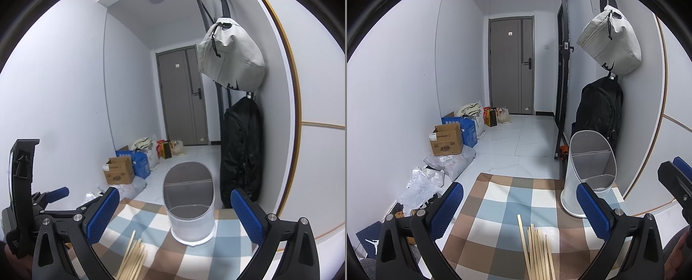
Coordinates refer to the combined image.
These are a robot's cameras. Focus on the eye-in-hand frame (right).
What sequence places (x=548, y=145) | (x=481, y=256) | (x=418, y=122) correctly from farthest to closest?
(x=548, y=145) → (x=418, y=122) → (x=481, y=256)

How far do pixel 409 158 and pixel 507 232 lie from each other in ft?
3.13

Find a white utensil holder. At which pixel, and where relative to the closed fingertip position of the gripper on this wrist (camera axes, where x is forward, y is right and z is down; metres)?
(590, 172), offset (0.140, 0.165, 0.023)

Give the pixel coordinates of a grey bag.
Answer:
(612, 38)

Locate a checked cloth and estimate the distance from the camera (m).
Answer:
(502,206), 0.301 m

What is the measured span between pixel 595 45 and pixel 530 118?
2.01 meters

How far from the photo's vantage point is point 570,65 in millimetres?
1133

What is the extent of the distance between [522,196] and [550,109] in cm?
232.8

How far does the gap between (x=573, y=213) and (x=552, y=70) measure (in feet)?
7.84

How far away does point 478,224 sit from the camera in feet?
0.83

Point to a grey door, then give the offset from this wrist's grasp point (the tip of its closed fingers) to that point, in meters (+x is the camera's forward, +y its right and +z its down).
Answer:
(512,65), offset (1.955, -0.122, -1.534)

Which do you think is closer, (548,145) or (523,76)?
(548,145)

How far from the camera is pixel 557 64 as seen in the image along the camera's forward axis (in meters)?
1.97

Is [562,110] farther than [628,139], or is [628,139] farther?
[562,110]

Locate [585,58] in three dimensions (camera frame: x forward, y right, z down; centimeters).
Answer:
(73.0, 49.6, -66.4)

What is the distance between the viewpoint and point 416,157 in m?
0.82

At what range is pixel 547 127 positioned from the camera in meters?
1.92

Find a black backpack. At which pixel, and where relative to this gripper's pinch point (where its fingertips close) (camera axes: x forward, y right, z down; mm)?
[599, 112], offset (271, 289, -160)

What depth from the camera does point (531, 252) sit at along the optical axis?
0.642 ft

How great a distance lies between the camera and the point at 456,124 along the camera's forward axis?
1.08 meters

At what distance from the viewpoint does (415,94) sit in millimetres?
751

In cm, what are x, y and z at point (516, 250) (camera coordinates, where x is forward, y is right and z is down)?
(20.3, -0.5, 20.2)
